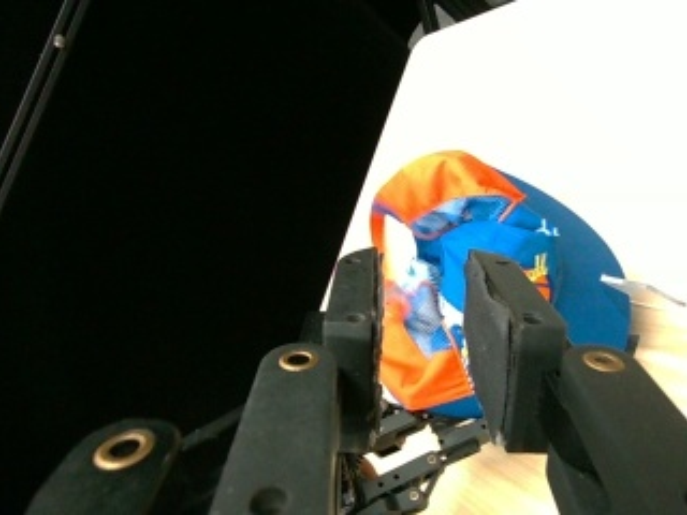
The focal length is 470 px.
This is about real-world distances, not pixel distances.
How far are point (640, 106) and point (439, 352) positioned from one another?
0.868 feet

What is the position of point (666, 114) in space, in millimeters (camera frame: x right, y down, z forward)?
(241, -107, 327)

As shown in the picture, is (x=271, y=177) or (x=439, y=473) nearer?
(x=439, y=473)

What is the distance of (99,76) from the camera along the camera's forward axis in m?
0.98

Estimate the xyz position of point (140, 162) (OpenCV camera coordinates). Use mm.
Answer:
(-438, -208, 1051)

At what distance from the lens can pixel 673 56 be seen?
0.34 metres

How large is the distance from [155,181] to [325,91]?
47.4cm

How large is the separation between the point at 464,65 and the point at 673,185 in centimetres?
30.5

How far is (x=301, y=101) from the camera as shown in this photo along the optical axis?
1188 millimetres

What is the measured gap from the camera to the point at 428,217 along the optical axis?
31.8 cm

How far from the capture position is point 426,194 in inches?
11.89

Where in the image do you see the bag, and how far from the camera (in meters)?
(561, 269), 0.247 meters

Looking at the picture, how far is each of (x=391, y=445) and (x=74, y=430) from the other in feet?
3.51

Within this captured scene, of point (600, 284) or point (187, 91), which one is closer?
point (600, 284)

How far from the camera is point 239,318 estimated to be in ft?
4.06

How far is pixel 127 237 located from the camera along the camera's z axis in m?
1.07

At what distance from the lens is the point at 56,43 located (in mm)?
932

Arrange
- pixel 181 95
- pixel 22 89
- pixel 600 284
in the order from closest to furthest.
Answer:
pixel 600 284 → pixel 22 89 → pixel 181 95
